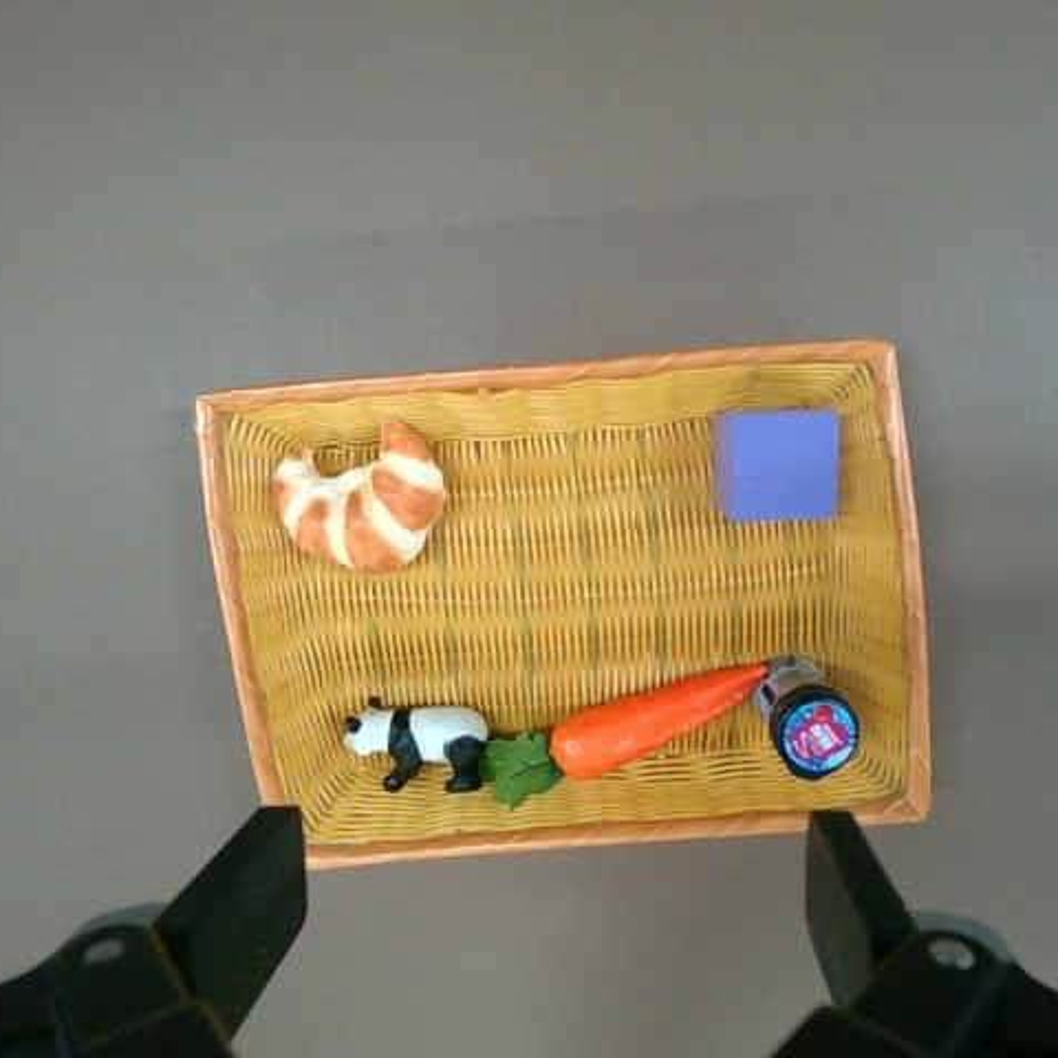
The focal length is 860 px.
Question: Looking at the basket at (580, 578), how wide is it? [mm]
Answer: Close to 277mm.

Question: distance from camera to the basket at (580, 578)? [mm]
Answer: Roughly 547mm from the viewpoint.

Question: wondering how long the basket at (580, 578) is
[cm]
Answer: I make the basket at (580, 578) about 39.5cm.

